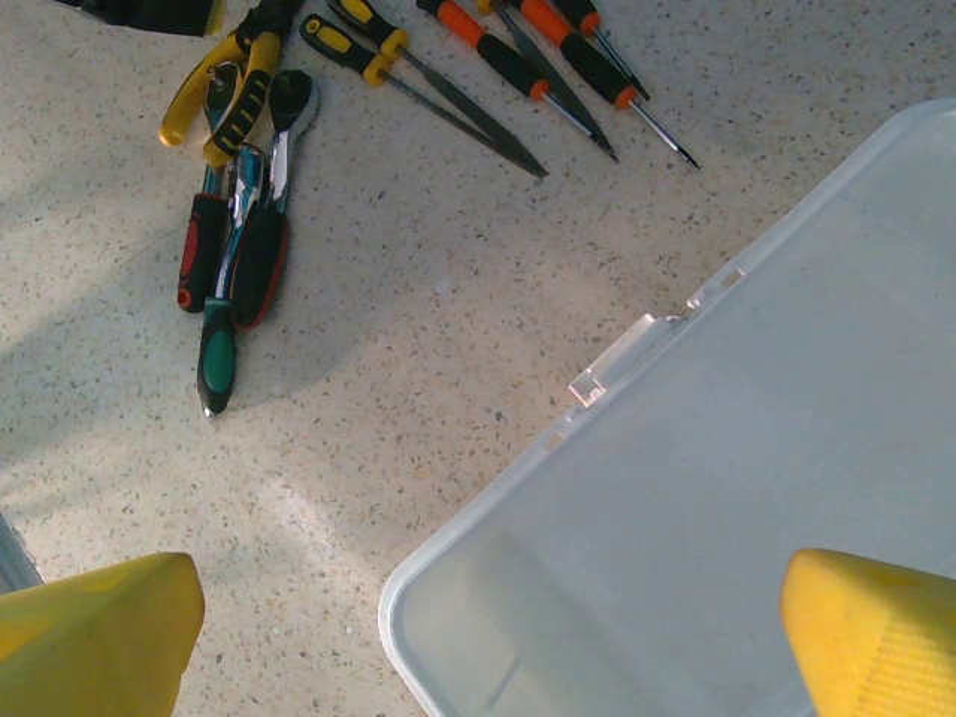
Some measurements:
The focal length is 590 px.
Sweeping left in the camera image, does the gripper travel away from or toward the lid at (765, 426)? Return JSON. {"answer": "away from"}
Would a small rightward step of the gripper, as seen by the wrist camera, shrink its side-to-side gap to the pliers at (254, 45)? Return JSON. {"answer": "no"}
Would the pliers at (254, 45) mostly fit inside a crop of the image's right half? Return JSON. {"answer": "no"}
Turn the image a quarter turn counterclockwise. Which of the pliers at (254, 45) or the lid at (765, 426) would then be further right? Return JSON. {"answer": "the lid"}
